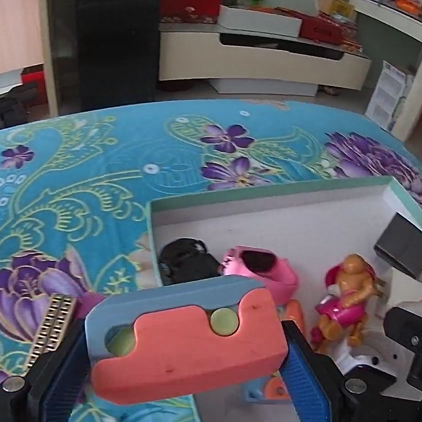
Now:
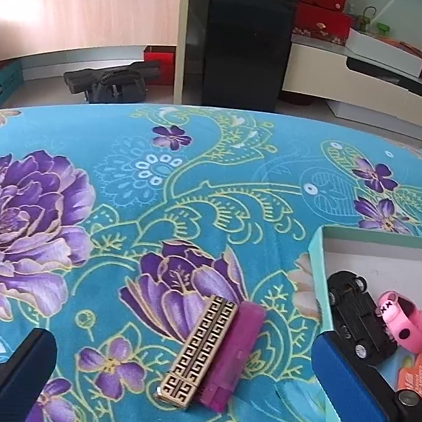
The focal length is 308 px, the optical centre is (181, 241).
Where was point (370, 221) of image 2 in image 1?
[221, 183]
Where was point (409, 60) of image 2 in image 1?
[285, 22]
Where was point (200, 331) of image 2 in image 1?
[44, 329]
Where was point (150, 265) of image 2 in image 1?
[3, 280]
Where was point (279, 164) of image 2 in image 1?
[119, 154]
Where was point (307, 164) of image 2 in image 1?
[149, 146]
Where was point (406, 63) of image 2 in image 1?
[282, 26]
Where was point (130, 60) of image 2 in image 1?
[10, 86]
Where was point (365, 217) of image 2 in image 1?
[214, 181]
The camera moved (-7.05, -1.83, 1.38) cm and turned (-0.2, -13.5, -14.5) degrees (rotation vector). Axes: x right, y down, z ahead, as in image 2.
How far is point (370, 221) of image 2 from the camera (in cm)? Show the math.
In image 1: (221, 183)
Lens distortion: too large to triangulate
Depth ≈ 27.1 cm
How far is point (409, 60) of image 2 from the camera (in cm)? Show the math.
In image 1: (285, 22)
Lens distortion: too large to triangulate
Depth ≈ 96.3 cm
